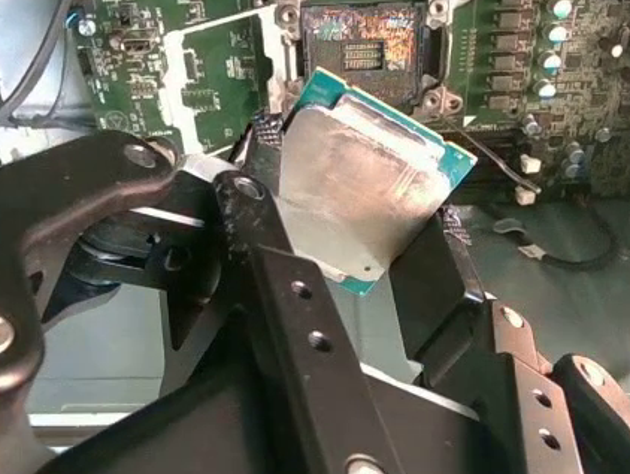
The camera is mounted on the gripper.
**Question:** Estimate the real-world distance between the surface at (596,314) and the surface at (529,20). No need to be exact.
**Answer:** Roughly 14 centimeters.

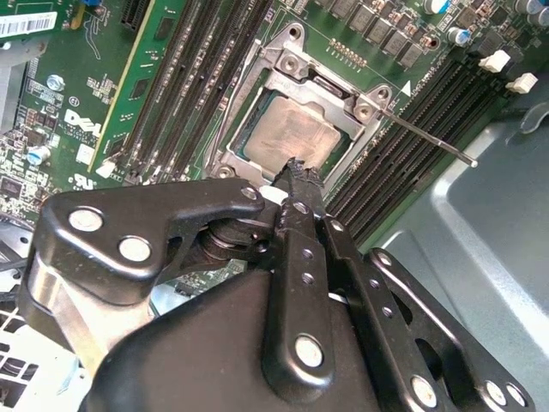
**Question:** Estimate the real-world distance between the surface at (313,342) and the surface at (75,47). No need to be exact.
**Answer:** Roughly 18 centimeters.

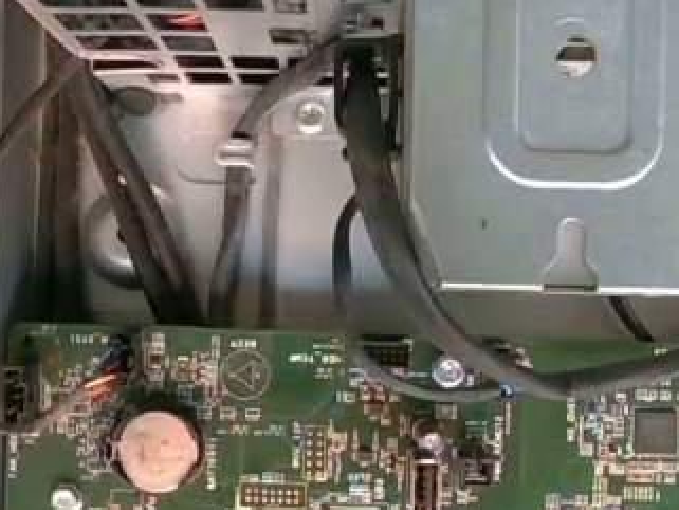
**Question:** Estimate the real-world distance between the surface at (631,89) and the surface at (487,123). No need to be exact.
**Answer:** Roughly 2 centimeters.

